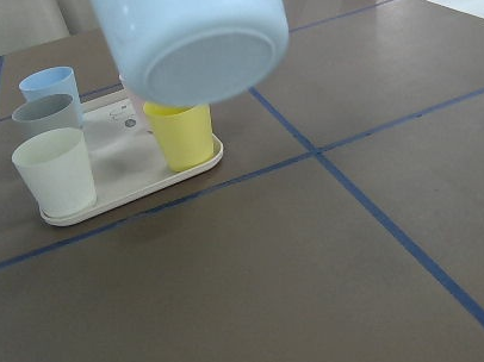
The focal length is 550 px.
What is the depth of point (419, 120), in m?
0.652
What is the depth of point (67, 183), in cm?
58.4
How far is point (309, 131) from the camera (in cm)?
68.2
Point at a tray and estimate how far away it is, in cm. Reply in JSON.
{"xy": [130, 169], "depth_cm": 68.0}
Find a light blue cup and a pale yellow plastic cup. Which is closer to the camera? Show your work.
Light blue cup: pixel (54, 80), depth ≈ 79.8 cm
Pale yellow plastic cup: pixel (181, 128), depth ≈ 61.1 cm
Comparison: 61.1 < 79.8
Answer: pale yellow plastic cup
